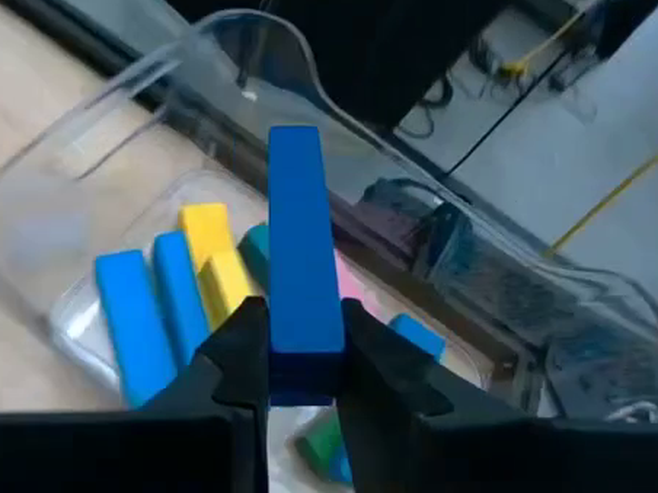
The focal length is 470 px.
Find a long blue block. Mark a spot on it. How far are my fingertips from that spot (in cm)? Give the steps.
Where the fingertips would meet: at (308, 313), depth ≈ 10.9 cm
Long blue block: at (297, 231), depth ≈ 10.4 cm
Ahead = object depth - fingertip depth = 10.4 - 10.9 = -0.5 cm
Right of the fingertips ≈ -0.3 cm
Down from the fingertips ≈ -1.9 cm
Distance = √(ahead² + right² + down²) = √((-0.5)² + (-0.3)² + (-1.9)²) = 2.0 cm
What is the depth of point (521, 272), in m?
0.268
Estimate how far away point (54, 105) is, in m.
0.280
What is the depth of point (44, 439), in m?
0.035
